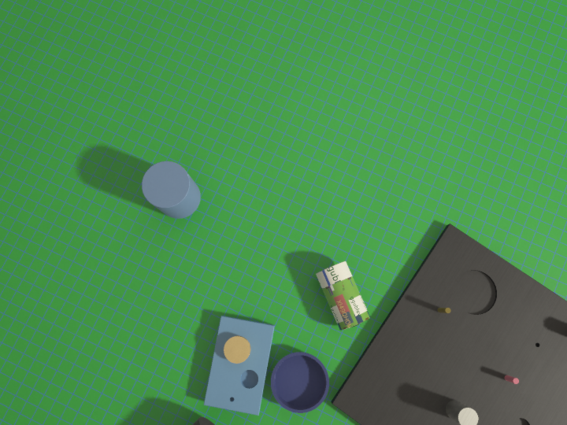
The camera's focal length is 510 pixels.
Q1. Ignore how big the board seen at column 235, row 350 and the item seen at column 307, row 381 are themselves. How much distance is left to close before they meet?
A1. 6mm

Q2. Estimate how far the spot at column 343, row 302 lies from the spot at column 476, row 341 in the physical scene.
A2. 141mm

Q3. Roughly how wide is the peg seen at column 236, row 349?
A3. 26mm

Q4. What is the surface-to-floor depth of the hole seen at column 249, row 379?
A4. 9mm

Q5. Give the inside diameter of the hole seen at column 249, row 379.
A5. 18mm

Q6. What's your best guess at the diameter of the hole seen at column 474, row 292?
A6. 45mm

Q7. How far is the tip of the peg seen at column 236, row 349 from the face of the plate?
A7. 9mm

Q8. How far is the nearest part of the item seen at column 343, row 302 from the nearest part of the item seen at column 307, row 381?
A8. 35mm

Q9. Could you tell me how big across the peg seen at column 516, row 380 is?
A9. 5mm

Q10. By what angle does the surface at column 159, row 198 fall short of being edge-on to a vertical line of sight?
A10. 90 deg

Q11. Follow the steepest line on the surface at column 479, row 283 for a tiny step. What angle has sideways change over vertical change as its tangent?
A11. 90 deg

